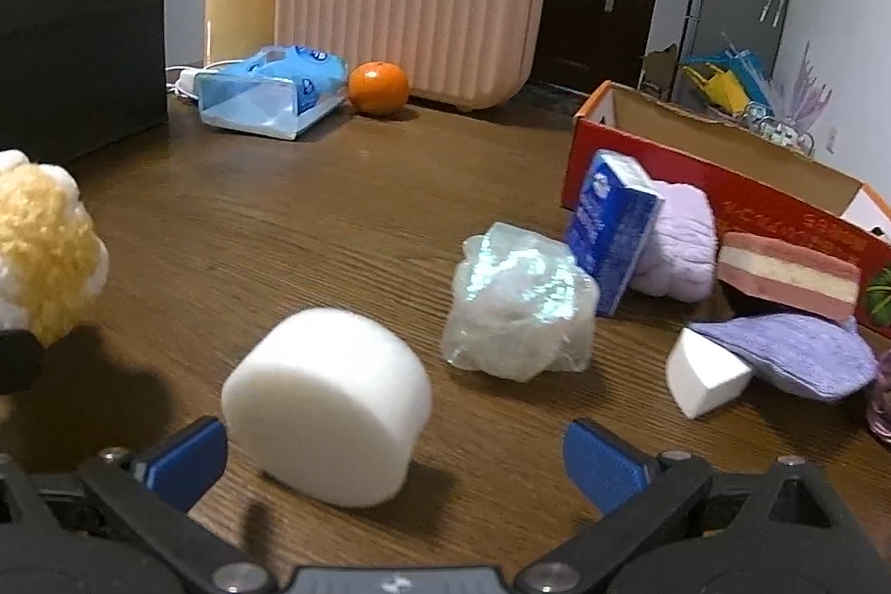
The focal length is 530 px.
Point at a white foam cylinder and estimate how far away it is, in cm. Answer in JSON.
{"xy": [329, 404], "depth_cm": 13.8}
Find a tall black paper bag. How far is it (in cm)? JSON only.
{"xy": [26, 9], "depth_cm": 28.0}
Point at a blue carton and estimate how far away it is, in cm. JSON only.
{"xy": [609, 233], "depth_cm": 24.3}
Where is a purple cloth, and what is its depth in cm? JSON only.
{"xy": [790, 351], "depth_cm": 19.1}
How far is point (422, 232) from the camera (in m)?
0.325
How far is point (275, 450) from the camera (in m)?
0.157
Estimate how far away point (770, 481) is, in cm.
7.0
